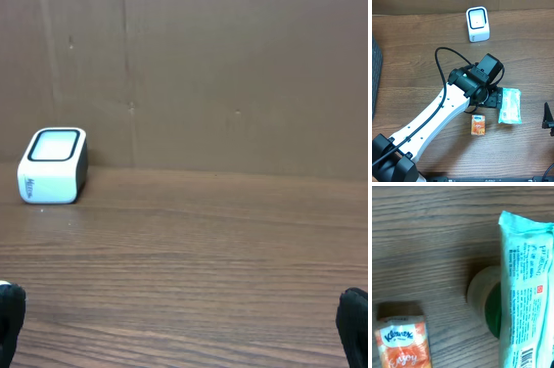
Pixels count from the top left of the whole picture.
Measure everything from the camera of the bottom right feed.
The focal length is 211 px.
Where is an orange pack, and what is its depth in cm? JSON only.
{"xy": [404, 354], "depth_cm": 22.0}
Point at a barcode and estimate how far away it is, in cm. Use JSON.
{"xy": [525, 363], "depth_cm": 14.8}
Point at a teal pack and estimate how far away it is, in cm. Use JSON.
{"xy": [552, 301], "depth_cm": 13.8}
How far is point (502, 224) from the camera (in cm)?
13.4
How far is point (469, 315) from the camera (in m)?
0.25
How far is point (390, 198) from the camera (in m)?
0.20
